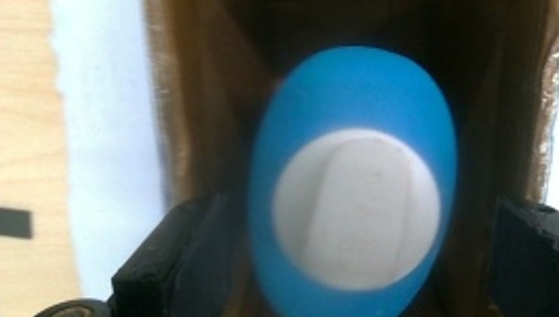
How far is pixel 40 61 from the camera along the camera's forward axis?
0.31 metres

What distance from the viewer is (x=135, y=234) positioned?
328mm

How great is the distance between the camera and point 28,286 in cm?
35.8

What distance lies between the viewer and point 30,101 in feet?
1.05

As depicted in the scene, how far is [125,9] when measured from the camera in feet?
0.95

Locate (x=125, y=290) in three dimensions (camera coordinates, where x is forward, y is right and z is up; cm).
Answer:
(7.0, -2.4, -2.0)

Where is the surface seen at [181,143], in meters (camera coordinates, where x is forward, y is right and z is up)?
(0.121, -0.025, 0.004)

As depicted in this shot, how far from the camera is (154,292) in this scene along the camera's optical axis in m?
0.07

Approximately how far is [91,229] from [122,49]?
131mm

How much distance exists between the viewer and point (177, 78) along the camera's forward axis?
0.12 metres

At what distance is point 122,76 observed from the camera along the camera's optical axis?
0.979ft

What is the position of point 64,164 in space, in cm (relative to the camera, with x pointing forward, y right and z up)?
(32.8, -14.8, -0.5)

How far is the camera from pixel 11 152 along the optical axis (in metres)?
0.33
